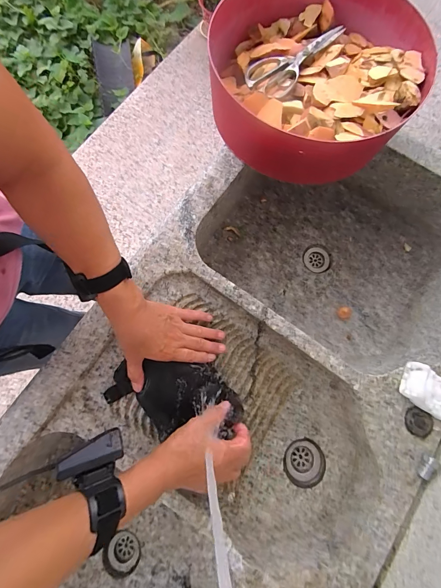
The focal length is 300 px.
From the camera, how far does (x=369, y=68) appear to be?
1.431ft

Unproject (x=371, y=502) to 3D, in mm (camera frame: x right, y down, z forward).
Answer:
(209, 278, 479)

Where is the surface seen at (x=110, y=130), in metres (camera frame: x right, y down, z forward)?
(-0.525, -0.786, 1.308)

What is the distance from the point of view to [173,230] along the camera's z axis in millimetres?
508

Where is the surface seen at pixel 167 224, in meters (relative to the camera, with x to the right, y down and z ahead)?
(-0.092, -0.126, 0.509)

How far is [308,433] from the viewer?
566 mm

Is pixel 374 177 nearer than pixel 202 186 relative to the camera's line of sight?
No

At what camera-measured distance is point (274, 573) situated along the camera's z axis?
0.479 metres

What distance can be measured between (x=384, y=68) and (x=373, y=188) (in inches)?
10.91

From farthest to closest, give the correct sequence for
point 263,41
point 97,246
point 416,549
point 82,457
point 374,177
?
point 374,177
point 263,41
point 416,549
point 82,457
point 97,246

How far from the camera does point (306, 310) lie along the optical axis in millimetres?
694

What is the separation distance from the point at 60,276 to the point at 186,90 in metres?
1.200

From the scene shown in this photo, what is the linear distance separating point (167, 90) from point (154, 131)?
228mm

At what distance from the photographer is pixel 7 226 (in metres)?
0.392

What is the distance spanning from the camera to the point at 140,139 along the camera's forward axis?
1316 millimetres

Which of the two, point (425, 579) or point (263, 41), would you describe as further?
point (263, 41)

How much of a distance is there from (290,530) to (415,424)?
0.255 metres

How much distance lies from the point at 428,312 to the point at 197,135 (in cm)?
119.0

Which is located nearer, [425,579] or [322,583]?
[425,579]

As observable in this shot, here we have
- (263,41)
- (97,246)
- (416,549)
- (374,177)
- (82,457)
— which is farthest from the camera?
(374,177)

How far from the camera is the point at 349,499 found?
0.528 metres

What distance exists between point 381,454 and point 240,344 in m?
0.250

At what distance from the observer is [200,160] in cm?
130.8
